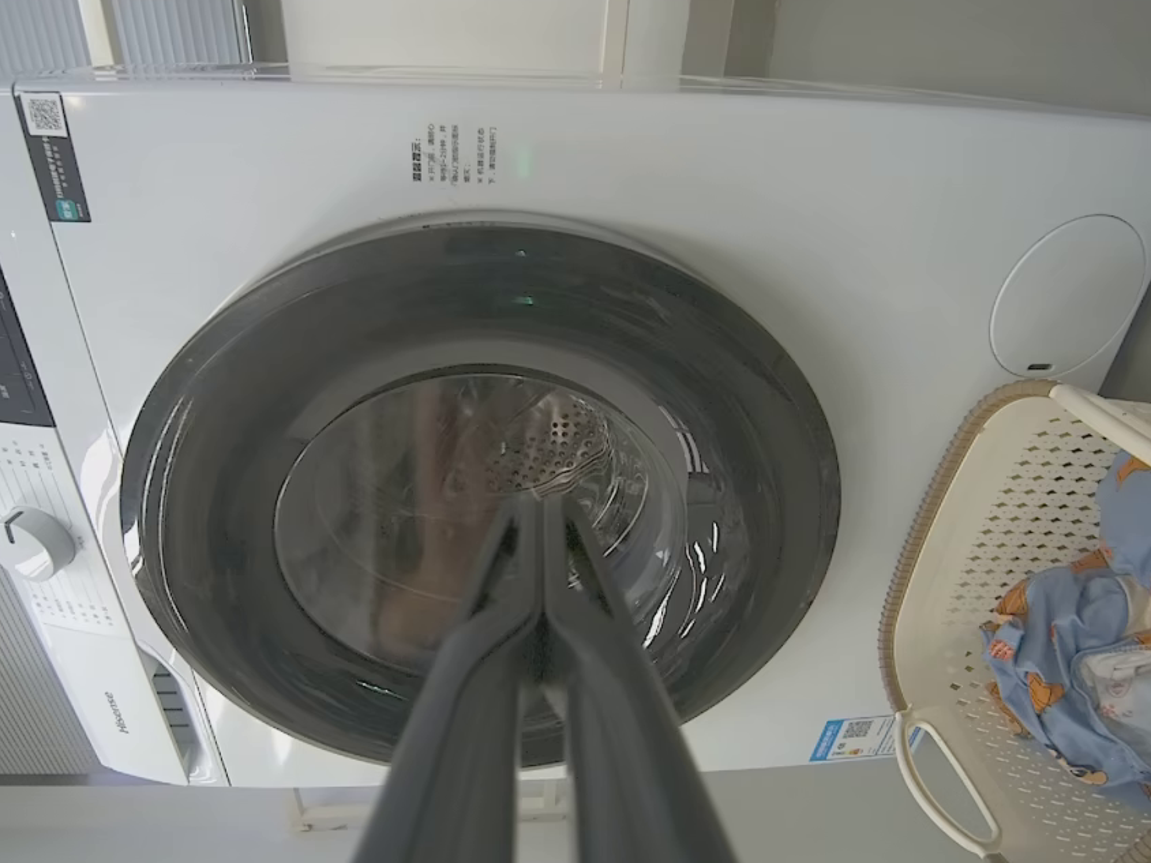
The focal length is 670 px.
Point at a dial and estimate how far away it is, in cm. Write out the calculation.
Position in the image: (30, 546)
Opposite edges: (4, 515), (59, 570)
Size in the image = sqrt((59 - 4)**2 + (570 - 515)**2) = 78 px
Actual size ~ 5.3 cm
Distance = focal length * actual size / size in the image = 670 * 5.3 / 78 = 45.5 cm
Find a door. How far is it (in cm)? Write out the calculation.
Position in the image: (194, 514)
Opposite edges: (138, 532), (827, 432)
Size in the image = sqrt((827 - 138)**2 + (532 - 432)**2) = 696 px
Actual size ~ 41.8 cm
Distance = focal length * actual size / size in the image = 670 * 41.8 / 696 = 40.2 cm
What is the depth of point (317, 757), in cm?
59.7
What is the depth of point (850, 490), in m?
0.468
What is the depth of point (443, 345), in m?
0.377
